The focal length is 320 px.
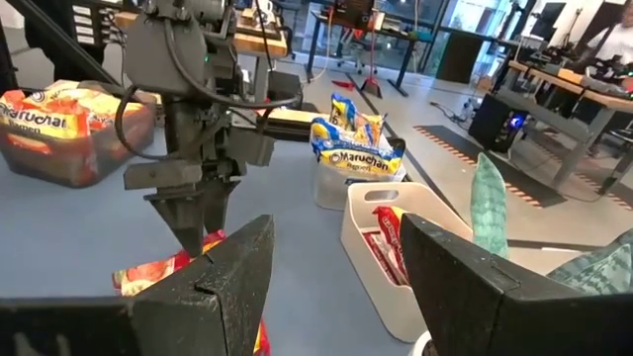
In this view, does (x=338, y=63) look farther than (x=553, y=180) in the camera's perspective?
Yes

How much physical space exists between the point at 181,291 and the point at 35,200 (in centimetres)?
47.7

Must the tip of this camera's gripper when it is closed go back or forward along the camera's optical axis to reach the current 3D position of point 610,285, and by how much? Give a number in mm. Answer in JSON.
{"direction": "forward", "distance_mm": 86}

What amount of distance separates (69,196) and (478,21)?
4637 mm

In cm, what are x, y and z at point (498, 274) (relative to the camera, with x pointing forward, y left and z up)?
(6.6, -3.8, -2.0)

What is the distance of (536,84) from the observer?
9.496 ft

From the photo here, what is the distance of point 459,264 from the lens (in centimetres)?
7.2

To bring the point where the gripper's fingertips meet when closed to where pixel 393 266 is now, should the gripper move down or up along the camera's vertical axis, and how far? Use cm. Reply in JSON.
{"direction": "down", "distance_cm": 8.0}

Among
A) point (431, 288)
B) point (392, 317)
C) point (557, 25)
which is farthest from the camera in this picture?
point (557, 25)

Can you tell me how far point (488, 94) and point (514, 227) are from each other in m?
1.543

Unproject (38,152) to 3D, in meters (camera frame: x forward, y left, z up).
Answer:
(0.404, 0.349, 0.029)

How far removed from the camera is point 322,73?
12.077 ft

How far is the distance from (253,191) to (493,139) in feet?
9.809

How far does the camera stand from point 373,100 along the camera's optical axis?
3.569 metres

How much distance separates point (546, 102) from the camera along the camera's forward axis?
2757 millimetres

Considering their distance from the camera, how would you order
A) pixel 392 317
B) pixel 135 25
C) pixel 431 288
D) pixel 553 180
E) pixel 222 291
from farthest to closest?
pixel 553 180, pixel 392 317, pixel 135 25, pixel 431 288, pixel 222 291

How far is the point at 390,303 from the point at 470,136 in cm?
327.4

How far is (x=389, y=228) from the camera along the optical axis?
1.231 ft

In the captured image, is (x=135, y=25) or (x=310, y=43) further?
(x=310, y=43)

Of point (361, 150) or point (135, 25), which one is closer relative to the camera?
point (135, 25)

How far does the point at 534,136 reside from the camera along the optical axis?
2.999 meters

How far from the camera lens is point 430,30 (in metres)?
3.996

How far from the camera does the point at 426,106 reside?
12.505 feet

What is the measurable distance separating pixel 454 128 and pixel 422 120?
332 mm

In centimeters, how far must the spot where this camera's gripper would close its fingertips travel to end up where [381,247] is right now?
29.0

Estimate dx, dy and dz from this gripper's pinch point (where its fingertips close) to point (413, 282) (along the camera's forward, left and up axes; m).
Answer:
(-0.012, -0.019, -0.013)

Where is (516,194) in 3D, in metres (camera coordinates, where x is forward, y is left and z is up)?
(2.393, -1.496, -0.134)
